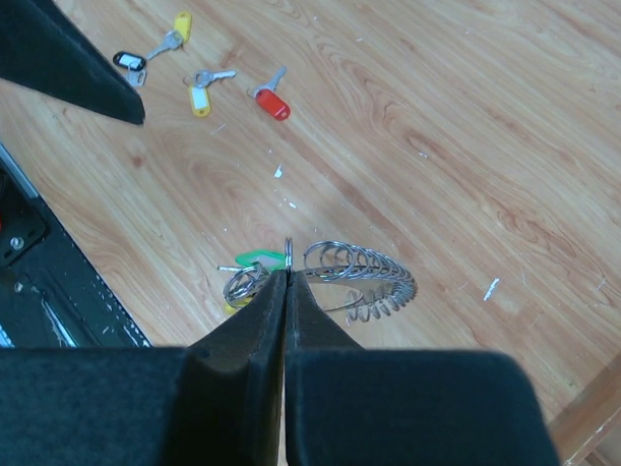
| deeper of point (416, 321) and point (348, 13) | Point (348, 13). |
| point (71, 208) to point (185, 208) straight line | 5.7in. |
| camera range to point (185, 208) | 17.6in. |
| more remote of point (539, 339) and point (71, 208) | Point (71, 208). |
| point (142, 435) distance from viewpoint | 1.2in. |
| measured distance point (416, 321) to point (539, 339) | 4.5in. |
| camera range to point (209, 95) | 18.8in. |
